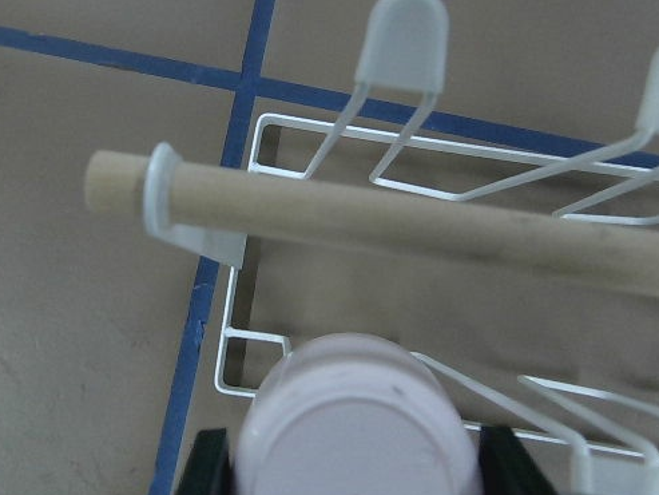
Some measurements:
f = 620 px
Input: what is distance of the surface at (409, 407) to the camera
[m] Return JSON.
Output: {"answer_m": 0.141}
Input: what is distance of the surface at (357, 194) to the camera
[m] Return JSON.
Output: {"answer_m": 0.126}
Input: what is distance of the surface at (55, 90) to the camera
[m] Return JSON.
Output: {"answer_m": 0.303}
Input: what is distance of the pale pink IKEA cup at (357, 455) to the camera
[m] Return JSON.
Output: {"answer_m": 0.140}
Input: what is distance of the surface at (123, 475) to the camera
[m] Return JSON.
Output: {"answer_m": 0.288}
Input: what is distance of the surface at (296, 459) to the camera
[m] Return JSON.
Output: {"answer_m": 0.140}
